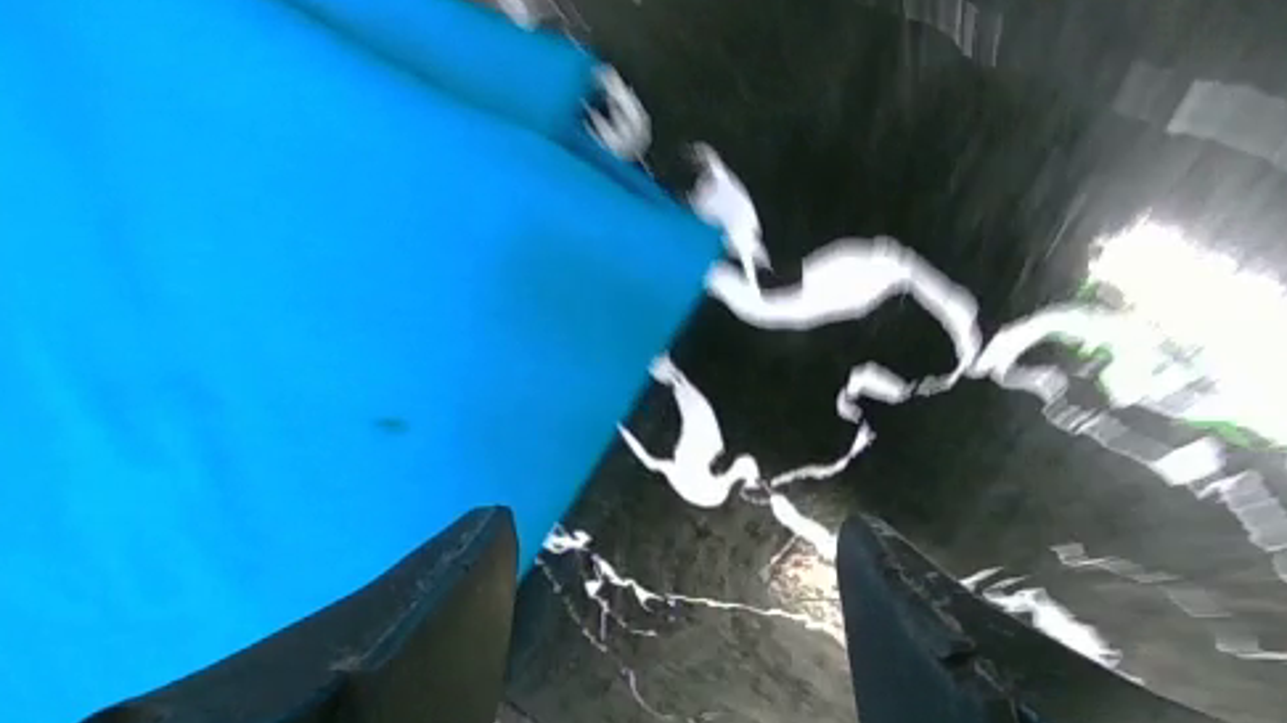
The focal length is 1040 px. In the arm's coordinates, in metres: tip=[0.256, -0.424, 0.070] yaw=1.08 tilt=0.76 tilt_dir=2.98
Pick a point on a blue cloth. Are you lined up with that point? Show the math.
Blue cloth: pixel (218, 300)
Spot straight below the gripper: (769, 465)
Offset right in the picture ≈ -0.107 m
Offset up in the picture ≈ 0.031 m
Picture right, in the arm's axes = (cos(yaw), sin(yaw)) = (cos(1.08), sin(1.08)) = (0.471, 0.882)
Picture up, in the arm's axes = (-sin(yaw), cos(yaw)) = (-0.882, 0.471)
Move = offset right · picture right + offset up · picture up = -0.107 · (0.471, 0.882) + 0.031 · (-0.882, 0.471) = (-0.078, -0.080) m
Goal = tip + move = (0.256, -0.424) + (-0.078, -0.080) = (0.178, -0.504) m
Length of the move = √((-0.078)² + (-0.080)²) = 0.112 m
Lined up (within 0.02 m)? 0.112 ≥ 0.02, so no
